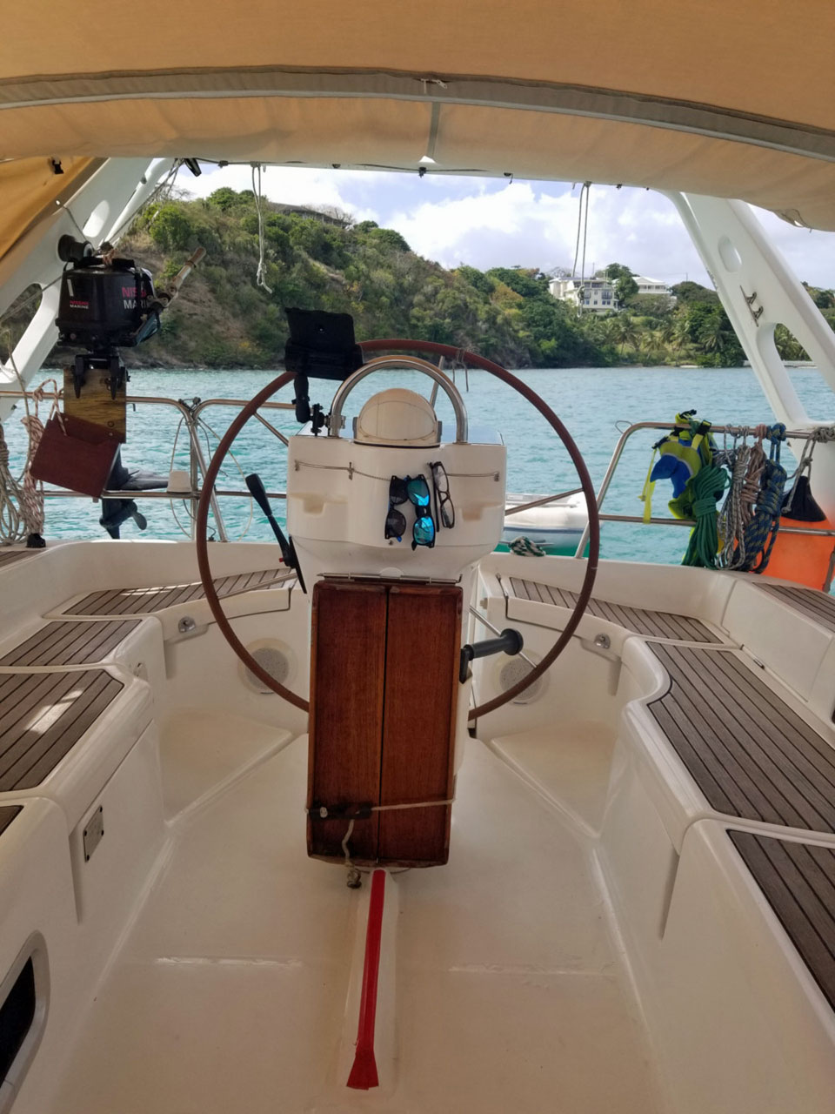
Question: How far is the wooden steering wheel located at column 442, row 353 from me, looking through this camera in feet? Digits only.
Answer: 7

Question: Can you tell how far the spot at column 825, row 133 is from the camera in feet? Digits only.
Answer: 6

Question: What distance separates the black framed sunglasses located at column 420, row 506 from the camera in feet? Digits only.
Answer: 7

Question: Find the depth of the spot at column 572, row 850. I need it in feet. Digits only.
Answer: 8

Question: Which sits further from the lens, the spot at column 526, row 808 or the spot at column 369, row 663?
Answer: spot at column 526, row 808

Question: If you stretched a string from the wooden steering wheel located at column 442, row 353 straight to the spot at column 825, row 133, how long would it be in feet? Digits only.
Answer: 3

